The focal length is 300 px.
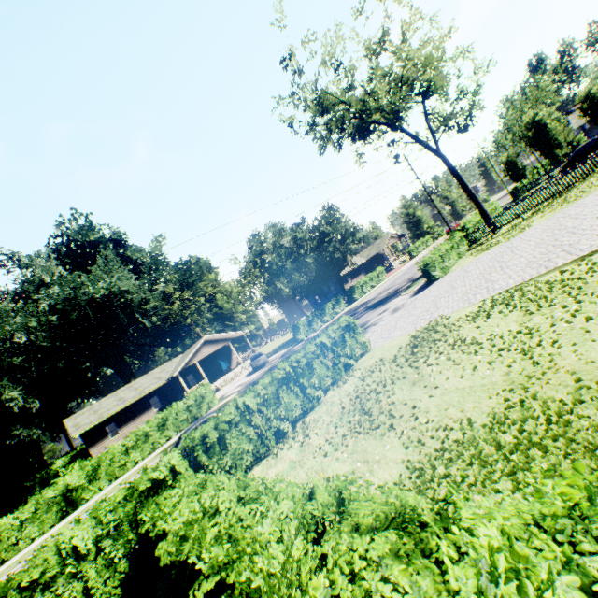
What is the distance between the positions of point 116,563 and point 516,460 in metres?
8.75

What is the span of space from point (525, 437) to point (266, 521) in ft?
11.8

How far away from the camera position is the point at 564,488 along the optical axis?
4.96 feet

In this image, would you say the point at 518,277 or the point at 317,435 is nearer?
the point at 317,435

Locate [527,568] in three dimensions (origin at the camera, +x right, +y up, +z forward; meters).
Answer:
(1.04, -1.23, 1.37)

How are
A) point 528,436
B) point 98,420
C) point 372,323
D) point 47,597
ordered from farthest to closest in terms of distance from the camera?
point 98,420, point 372,323, point 47,597, point 528,436

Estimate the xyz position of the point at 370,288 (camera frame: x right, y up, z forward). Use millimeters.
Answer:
(10668, 1604, 44625)

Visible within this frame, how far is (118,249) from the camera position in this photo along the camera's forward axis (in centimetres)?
5838

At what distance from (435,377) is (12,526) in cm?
2585

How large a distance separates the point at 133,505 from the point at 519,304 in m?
11.1

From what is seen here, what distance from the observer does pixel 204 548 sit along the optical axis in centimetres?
337

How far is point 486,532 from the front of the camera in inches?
63.7

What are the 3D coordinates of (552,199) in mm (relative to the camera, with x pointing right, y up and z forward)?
(18692, 7332, 22031)

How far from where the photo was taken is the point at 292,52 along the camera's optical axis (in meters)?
22.9

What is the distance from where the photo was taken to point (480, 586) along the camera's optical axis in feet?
4.67

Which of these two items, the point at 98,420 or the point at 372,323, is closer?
the point at 372,323

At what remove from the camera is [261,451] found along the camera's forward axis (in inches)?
380

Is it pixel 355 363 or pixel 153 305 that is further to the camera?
pixel 153 305

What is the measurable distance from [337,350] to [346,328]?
1.21 metres

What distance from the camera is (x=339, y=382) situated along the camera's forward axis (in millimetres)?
12359

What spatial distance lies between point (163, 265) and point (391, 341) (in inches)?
2440

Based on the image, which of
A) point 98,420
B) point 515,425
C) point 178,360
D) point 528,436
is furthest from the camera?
point 178,360

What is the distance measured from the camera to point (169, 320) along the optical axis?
54.6 meters
